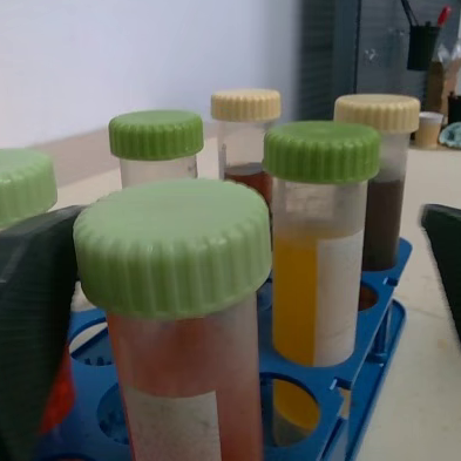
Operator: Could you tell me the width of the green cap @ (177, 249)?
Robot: The green cap @ (177, 249): about 3.2 cm.
